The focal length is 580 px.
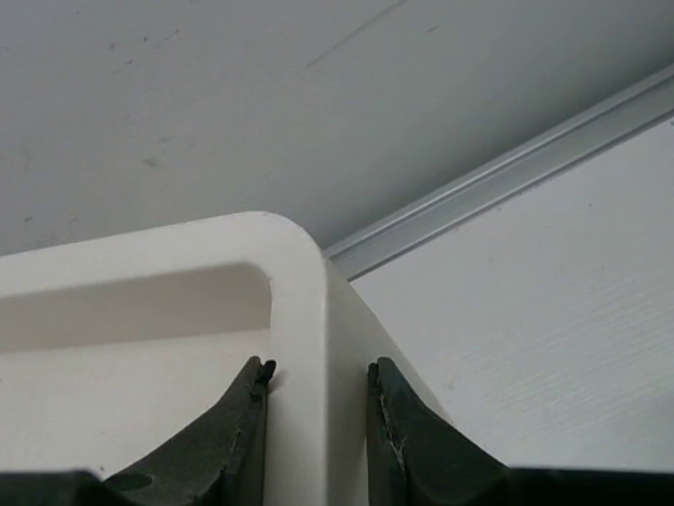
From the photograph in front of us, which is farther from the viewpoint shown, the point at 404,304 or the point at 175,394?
the point at 404,304

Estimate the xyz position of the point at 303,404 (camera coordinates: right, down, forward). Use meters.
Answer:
(-0.007, 0.033, 0.126)

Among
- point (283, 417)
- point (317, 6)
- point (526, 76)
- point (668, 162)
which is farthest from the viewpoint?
point (526, 76)

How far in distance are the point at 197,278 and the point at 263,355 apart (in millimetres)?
35

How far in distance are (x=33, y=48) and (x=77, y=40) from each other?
0.98 inches

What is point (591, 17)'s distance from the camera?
17.32 inches

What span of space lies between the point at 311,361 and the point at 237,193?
340 millimetres

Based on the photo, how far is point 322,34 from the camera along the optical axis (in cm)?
38.5

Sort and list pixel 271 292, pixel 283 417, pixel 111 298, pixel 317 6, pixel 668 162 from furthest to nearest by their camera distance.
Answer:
pixel 668 162 > pixel 317 6 > pixel 111 298 > pixel 271 292 > pixel 283 417

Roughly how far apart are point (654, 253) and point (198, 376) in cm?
32.7

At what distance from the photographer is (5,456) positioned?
201mm

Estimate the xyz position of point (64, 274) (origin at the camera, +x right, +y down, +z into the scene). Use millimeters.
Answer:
(-85, 7, 177)

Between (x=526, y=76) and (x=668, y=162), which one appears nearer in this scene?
(x=668, y=162)

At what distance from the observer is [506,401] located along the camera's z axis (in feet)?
1.224

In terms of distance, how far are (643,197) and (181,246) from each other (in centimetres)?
36.1

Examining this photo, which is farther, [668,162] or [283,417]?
[668,162]

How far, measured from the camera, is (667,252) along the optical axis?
0.385 meters

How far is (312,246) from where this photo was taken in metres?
0.147

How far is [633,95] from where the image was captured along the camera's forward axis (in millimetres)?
478

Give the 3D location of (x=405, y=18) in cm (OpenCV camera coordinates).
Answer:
(4.6, -15.6, 39.7)

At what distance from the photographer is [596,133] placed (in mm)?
469

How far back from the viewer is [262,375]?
0.422 feet

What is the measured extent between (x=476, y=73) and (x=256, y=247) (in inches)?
13.53
